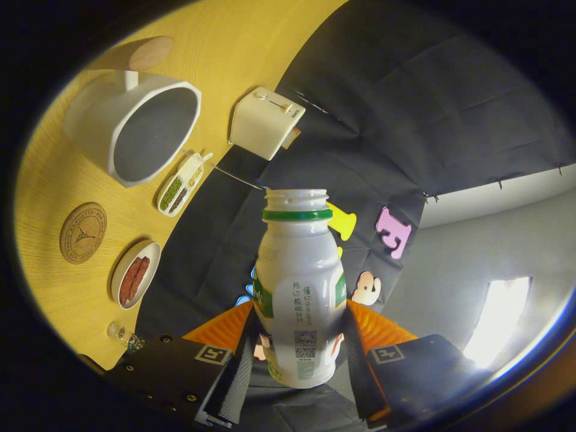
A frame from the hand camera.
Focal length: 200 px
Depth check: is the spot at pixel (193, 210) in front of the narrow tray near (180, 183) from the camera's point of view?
no
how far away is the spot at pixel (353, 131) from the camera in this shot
Close to 95.8 cm.
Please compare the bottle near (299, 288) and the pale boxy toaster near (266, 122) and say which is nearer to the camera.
Looks like the bottle.
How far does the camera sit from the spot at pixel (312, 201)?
Depth: 10.1 cm.
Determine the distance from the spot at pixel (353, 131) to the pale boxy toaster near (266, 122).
I'd say 71.9 cm.
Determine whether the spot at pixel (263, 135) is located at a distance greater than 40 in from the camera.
no
